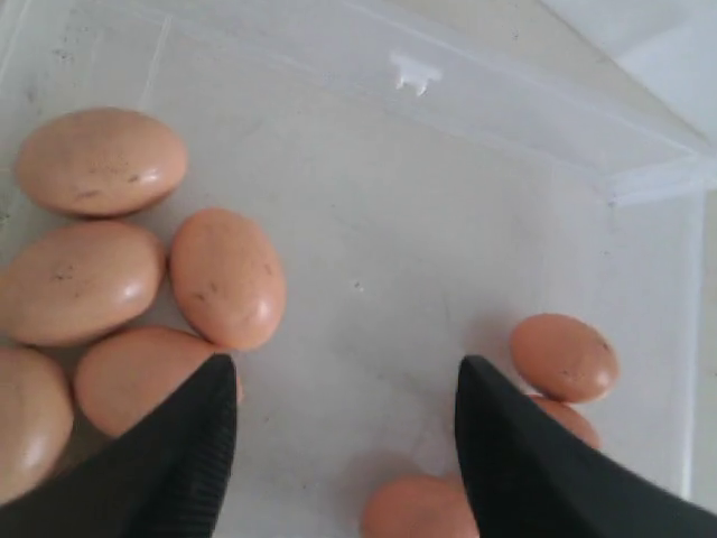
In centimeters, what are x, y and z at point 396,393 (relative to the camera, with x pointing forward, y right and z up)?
(27.2, 1.9, -7.3)

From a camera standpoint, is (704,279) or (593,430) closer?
(593,430)

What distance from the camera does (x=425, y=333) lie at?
0.932 feet

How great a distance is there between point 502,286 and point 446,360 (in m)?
0.06

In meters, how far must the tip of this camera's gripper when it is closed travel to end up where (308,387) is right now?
0.14

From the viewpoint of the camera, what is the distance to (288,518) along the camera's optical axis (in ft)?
0.80

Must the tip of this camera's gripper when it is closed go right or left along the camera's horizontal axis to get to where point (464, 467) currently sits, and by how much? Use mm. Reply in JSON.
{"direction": "right", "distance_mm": 22}

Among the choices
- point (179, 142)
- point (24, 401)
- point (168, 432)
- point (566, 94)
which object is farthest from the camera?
point (566, 94)

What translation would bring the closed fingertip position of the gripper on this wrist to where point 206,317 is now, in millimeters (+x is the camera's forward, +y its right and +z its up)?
(83, -54, 6)

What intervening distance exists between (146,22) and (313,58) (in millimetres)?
80

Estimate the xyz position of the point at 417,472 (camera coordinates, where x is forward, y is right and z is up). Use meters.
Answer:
(0.270, 0.029, -0.110)

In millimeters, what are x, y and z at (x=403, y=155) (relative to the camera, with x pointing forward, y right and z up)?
(298, 25, 49)

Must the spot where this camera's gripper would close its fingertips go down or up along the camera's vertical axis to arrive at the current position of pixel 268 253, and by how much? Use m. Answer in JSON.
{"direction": "up", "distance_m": 0.029}

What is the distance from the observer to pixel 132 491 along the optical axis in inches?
2.76

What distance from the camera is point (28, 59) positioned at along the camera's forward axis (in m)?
0.23

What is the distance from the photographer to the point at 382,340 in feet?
0.90

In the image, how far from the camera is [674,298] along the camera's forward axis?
1.177 ft

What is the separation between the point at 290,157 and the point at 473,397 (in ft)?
0.63

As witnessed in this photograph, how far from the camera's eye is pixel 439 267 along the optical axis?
29.4 centimetres

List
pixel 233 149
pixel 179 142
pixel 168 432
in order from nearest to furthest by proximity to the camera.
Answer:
pixel 168 432, pixel 179 142, pixel 233 149

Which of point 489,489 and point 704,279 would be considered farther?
point 704,279

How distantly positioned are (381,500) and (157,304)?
119 millimetres

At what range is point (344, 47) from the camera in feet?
0.95

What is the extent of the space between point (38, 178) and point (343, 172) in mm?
138

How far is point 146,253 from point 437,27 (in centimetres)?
21.2

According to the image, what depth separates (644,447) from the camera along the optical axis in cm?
32.8

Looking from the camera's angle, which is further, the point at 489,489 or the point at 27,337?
the point at 27,337
